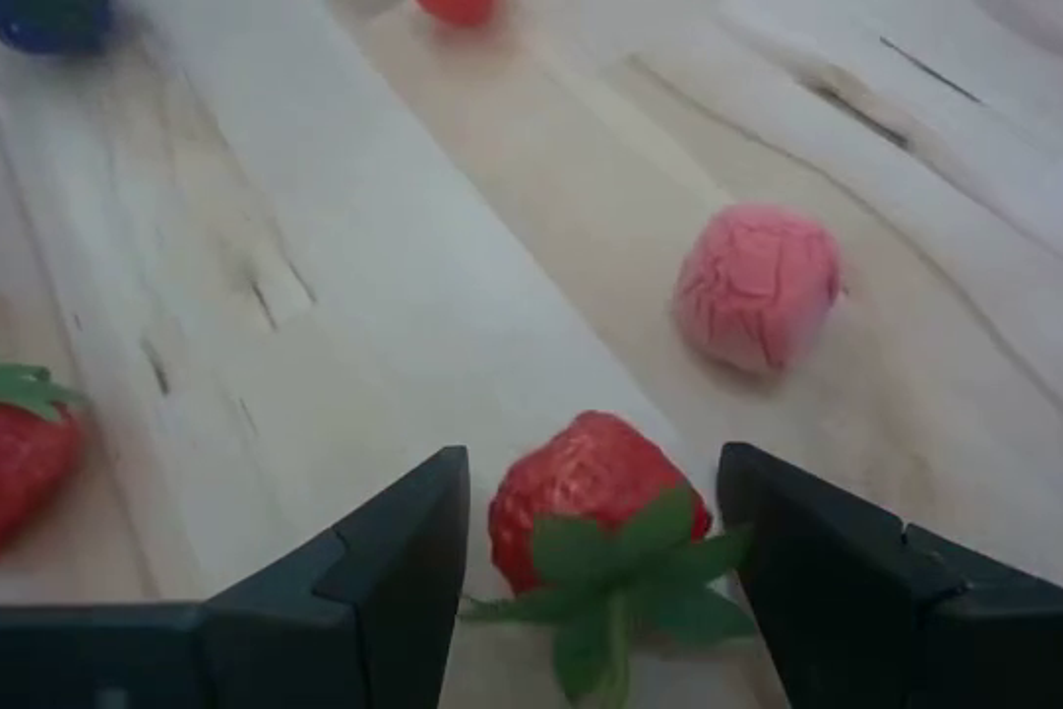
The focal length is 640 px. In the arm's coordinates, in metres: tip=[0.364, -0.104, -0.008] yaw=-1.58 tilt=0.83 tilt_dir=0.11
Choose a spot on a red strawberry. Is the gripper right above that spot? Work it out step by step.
Red strawberry: pixel (581, 499)
Going straight down, the gripper lands at: (599, 466)
Offset right in the image ≈ -0.002 m
Offset up in the image ≈ -0.010 m
Image right, in the arm's axes = (cos(yaw), sin(yaw)) = (cos(-1.58), sin(-1.58)) = (-0.009, -1.000)
Image up, in the arm's axes = (-sin(yaw), cos(yaw)) = (1.000, -0.009)
Move = offset right · image right + offset up · image up = -0.002 · (-0.009, -1.000) + (-0.010) · (1.000, -0.009) = (-0.010, 0.002) m
New position = tip + move = (0.364, -0.104) + (-0.010, 0.002) = (0.354, -0.102) m
Distance to move = √((-0.010)² + 0.002²) = 0.010 m
Lined up (within 0.02 m)? 0.010 < 0.02, so yes
